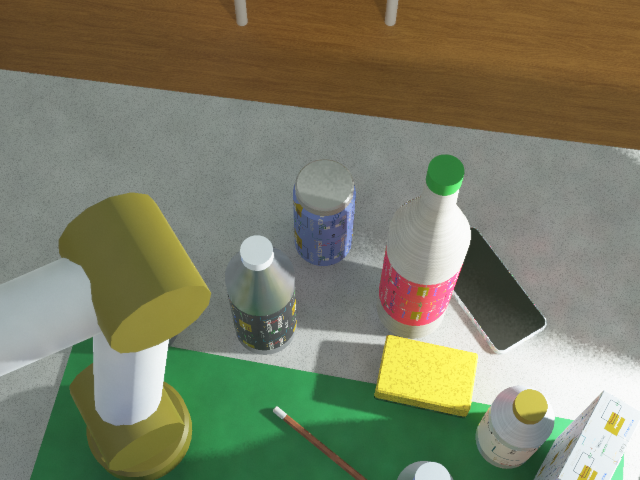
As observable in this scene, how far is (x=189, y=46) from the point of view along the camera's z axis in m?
2.327

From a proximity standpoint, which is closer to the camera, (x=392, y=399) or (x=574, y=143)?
(x=392, y=399)

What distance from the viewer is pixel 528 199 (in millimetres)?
1087

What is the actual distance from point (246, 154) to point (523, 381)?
16.43 inches

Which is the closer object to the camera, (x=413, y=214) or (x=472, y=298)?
(x=413, y=214)

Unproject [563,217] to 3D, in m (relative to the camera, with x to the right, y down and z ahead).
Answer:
(0.285, -0.026, 1.077)

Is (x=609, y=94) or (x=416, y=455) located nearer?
(x=416, y=455)

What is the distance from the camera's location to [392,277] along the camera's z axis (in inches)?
35.43

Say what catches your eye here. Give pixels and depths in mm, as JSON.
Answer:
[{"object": "phone", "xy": [495, 298], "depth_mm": 1023}, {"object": "sponge", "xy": [426, 376], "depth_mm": 957}]

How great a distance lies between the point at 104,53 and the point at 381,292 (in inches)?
61.73

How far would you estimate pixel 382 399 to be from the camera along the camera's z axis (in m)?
0.972

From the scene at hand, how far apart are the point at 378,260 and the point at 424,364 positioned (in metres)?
0.145

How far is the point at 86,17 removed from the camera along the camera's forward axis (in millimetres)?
2364

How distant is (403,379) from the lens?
955 mm

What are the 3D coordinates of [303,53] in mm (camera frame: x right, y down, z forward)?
(-42, -470, 2320)

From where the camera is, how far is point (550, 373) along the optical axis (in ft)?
3.261

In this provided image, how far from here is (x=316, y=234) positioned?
3.184ft

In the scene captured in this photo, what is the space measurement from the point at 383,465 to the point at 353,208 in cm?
26.7
